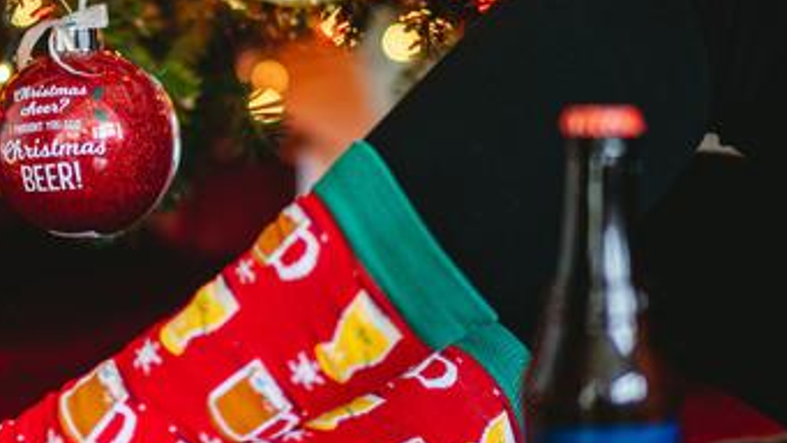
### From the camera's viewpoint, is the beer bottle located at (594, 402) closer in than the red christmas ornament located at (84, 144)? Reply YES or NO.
YES

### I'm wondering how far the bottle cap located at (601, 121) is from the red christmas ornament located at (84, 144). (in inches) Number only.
13.2

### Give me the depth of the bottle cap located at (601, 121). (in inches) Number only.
37.3

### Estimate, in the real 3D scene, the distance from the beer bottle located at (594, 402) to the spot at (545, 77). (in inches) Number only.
6.0

